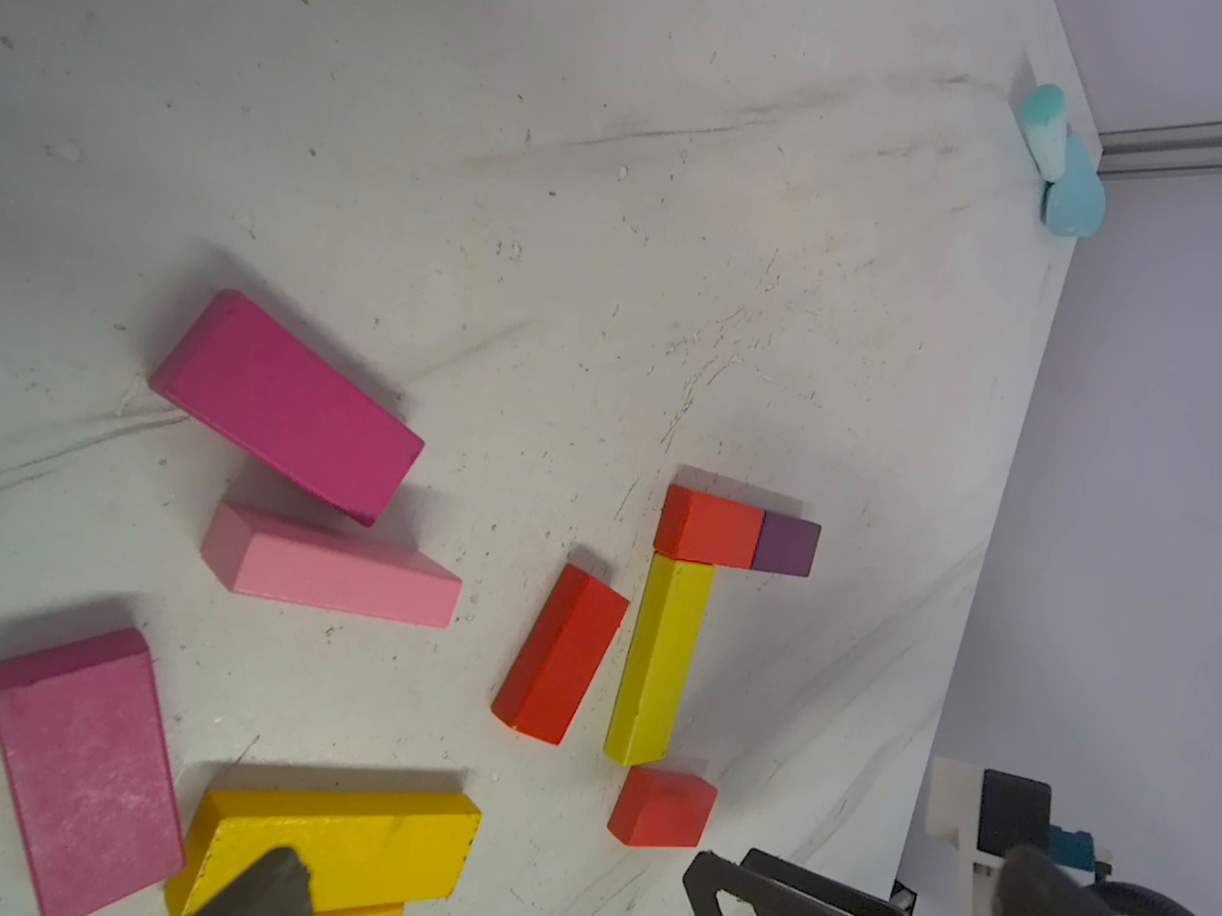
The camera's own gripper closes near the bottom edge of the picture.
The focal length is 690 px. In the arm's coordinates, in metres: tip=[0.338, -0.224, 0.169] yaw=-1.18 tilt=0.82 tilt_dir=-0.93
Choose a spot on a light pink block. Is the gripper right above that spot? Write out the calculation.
Light pink block: at (290, 563)
Where the gripper would land: (315, 609)
Offset right in the picture ≈ -0.004 m
Offset up in the picture ≈ 0.012 m
Picture right, in the arm's axes = (cos(yaw), sin(yaw)) = (cos(-1.18), sin(-1.18)) = (0.381, -0.925)
Picture up, in the arm's axes = (-sin(yaw), cos(yaw)) = (0.925, 0.381)
Move = offset right · picture right + offset up · picture up = -0.004 · (0.381, -0.925) + 0.012 · (0.925, 0.381) = (0.010, 0.008) m
New position = tip + move = (0.338, -0.224) + (0.010, 0.008) = (0.348, -0.216) m
Distance to move = √(0.010² + 0.008²) = 0.013 m
Lined up (within 0.02 m)? 0.013 < 0.02, so yes
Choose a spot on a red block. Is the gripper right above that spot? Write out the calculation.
Red block: at (556, 666)
Where the gripper would land: (315, 609)
Offset right in the picture ≈ 0.086 m
Offset up in the picture ≈ -0.056 m
Picture right, in the arm's axes = (cos(yaw), sin(yaw)) = (cos(-1.18), sin(-1.18)) = (0.381, -0.925)
Picture up, in the arm's axes = (-sin(yaw), cos(yaw)) = (0.925, 0.381)
Move = offset right · picture right + offset up · picture up = 0.086 · (0.381, -0.925) + (-0.056) · (0.925, 0.381) = (-0.019, -0.101) m
New position = tip + move = (0.338, -0.224) + (-0.019, -0.101) = (0.319, -0.325) m
Distance to move = √((-0.019)² + (-0.101)²) = 0.103 m
Lined up (within 0.02 m)? 0.103 ≥ 0.02, so no
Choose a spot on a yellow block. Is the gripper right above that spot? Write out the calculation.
Yellow block: at (679, 580)
Where the gripper would land: (315, 609)
Offset right in the picture ≈ 0.155 m
Offset up in the picture ≈ -0.044 m (measured in the arm's xy plane; from this camera angle, the point appears above the landing spot)
Picture right, in the arm's axes = (cos(yaw), sin(yaw)) = (cos(-1.18), sin(-1.18)) = (0.381, -0.925)
Picture up, in the arm's axes = (-sin(yaw), cos(yaw)) = (0.925, 0.381)
Move = offset right · picture right + offset up · picture up = 0.155 · (0.381, -0.925) + (-0.044) · (0.925, 0.381) = (0.018, -0.160) m
New position = tip + move = (0.338, -0.224) + (0.018, -0.160) = (0.356, -0.384) m
Distance to move = √(0.018² + (-0.160)²) = 0.161 m
Lined up (within 0.02 m)? 0.161 ≥ 0.02, so no
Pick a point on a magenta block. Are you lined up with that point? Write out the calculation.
Magenta block: at (73, 699)
Where the gripper would land: (315, 609)
Offset right in the picture ≈ -0.048 m
Offset up in the picture ≈ -0.009 m
Picture right, in the arm's axes = (cos(yaw), sin(yaw)) = (cos(-1.18), sin(-1.18)) = (0.381, -0.925)
Picture up, in the arm's axes = (-sin(yaw), cos(yaw)) = (0.925, 0.381)
Move = offset right · picture right + offset up · picture up = -0.048 · (0.381, -0.925) + (-0.009) · (0.925, 0.381) = (-0.027, 0.041) m
New position = tip + move = (0.338, -0.224) + (-0.027, 0.041) = (0.311, -0.183) m
Distance to move = √((-0.027)² + 0.041²) = 0.049 m
Lined up (within 0.02 m)? 0.049 ≥ 0.02, so no
